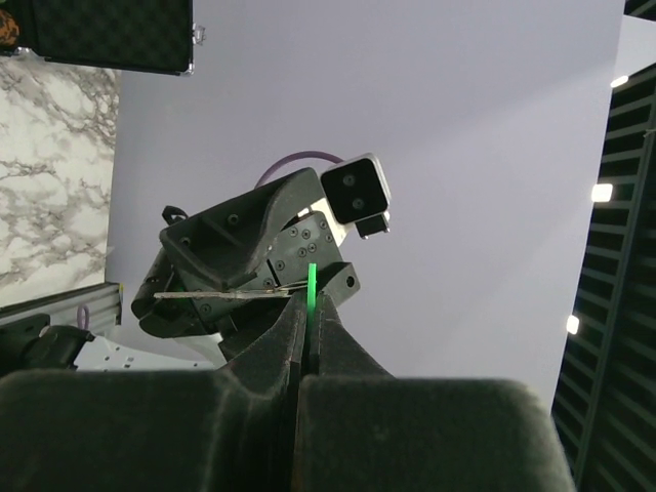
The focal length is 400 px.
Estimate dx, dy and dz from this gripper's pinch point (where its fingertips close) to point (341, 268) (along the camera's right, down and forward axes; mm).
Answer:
(14, -7, 117)

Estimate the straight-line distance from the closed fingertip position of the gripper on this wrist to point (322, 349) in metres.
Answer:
0.060

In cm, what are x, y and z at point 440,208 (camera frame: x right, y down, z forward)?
(21.9, -8.5, 80.5)

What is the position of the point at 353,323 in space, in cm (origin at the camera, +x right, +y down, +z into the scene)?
(4.6, 15.1, 83.7)

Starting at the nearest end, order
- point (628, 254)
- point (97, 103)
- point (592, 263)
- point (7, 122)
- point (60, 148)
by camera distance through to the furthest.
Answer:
1. point (7, 122)
2. point (60, 148)
3. point (97, 103)
4. point (628, 254)
5. point (592, 263)

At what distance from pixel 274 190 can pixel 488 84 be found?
0.699m

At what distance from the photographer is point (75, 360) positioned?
1.740ft

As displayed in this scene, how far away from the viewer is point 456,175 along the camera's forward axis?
2.614 ft

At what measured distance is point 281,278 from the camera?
25.4cm

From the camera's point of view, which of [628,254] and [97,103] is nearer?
[97,103]

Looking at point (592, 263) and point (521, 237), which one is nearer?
point (521, 237)

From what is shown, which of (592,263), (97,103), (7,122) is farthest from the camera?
(592,263)

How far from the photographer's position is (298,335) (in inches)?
3.97

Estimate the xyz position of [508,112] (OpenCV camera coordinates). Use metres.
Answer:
(0.348, -0.271, 0.779)

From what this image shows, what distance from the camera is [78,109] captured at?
0.680m

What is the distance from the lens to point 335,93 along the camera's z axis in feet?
2.629

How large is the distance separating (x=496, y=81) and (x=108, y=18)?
0.670 metres

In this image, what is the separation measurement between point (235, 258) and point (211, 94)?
2.431ft

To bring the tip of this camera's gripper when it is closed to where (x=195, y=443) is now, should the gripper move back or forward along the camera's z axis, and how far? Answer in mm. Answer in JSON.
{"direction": "back", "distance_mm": 116}

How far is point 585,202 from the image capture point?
785 mm

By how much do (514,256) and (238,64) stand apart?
2.226ft

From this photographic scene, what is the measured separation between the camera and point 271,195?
0.240m

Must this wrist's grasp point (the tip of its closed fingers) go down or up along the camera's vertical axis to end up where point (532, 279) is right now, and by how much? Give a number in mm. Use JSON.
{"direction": "down", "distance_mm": 38}

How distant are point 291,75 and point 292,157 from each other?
0.538ft

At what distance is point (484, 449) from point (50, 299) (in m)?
0.806

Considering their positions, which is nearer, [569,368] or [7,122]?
[7,122]

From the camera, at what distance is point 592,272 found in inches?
114.15
